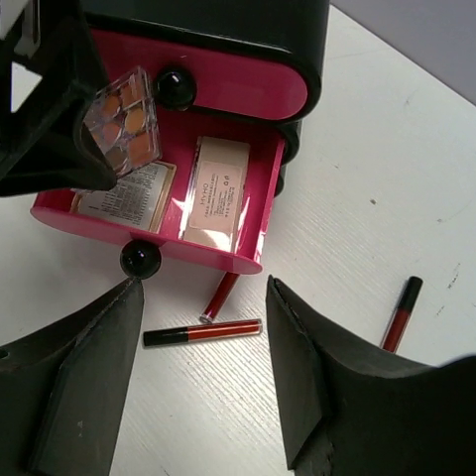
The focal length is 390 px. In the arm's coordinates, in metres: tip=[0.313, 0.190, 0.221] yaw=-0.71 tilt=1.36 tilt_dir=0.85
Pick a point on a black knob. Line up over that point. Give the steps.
Black knob: pixel (139, 258)
Spot straight below the gripper: (193, 372)
Offset right in the picture: about -0.043 m
Offset up in the picture: about 0.064 m
Picture right, in the arm's axes = (cos(yaw), sin(yaw)) = (cos(-0.71), sin(-0.71)) = (0.758, -0.652)
Picture up, in the arm's axes = (-sin(yaw), cos(yaw)) = (0.652, 0.758)
Move = offset right * picture right + offset up * picture up = -0.043 * (0.758, -0.652) + 0.064 * (0.652, 0.758) = (0.009, 0.077) m
Goal = tip + move = (0.313, 0.190) + (0.009, 0.077) = (0.322, 0.267) m
Length of the move = sqrt(0.009^2 + 0.077^2) = 0.078 m
Lined up to begin with (within 0.02 m)? 0.078 >= 0.02, so no
